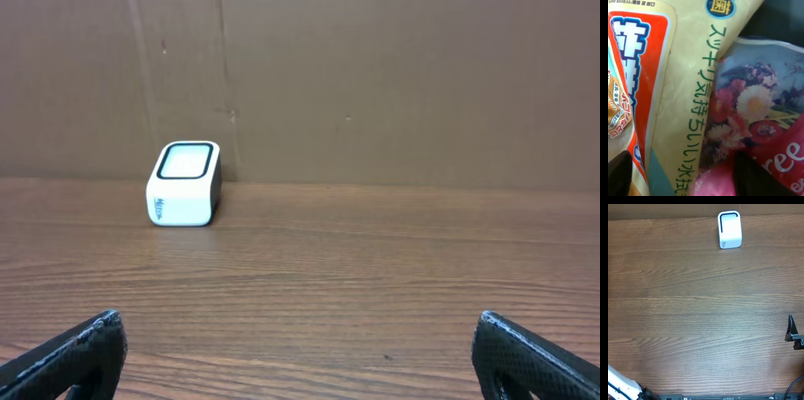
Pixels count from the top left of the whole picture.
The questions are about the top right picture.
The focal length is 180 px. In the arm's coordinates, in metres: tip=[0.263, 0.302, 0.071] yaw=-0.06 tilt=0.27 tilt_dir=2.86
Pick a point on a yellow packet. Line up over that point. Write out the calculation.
Yellow packet: at (664, 81)
Spot straight below the gripper: (678, 161)
Error right in the picture ≈ -0.006 m
Error up in the picture ≈ 0.046 m
Picture right, in the arm's axes = (cos(yaw), sin(yaw)) = (cos(-0.06), sin(-0.06)) = (0.998, -0.060)
Picture up, in the arm's axes = (-sin(yaw), cos(yaw)) = (0.060, 0.998)
Move = error right × picture right + error up × picture up = -0.006 × (0.998, -0.060) + 0.046 × (0.060, 0.998) = (-0.003, 0.046) m
New position = tip + move = (0.263, 0.302) + (-0.003, 0.046) = (0.260, 0.348) m
Length of the move = √((-0.003)² + 0.046²) = 0.046 m
Lined up to begin with (within 0.02 m)? 0.046 ≥ 0.02, so no
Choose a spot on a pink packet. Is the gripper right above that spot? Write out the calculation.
Pink packet: at (778, 120)
Spot straight below the gripper: (678, 161)
Error right in the picture ≈ 0.042 m
Error up in the picture ≈ 0.032 m
Picture right, in the arm's axes = (cos(yaw), sin(yaw)) = (cos(-0.06), sin(-0.06)) = (0.998, -0.060)
Picture up, in the arm's axes = (-sin(yaw), cos(yaw)) = (0.060, 0.998)
Move = error right × picture right + error up × picture up = 0.042 × (0.998, -0.060) + 0.032 × (0.060, 0.998) = (0.044, 0.029) m
New position = tip + move = (0.263, 0.302) + (0.044, 0.029) = (0.307, 0.331) m
Length of the move = √(0.044² + 0.029²) = 0.053 m
Lined up (within 0.02 m)? 0.053 ≥ 0.02, so no
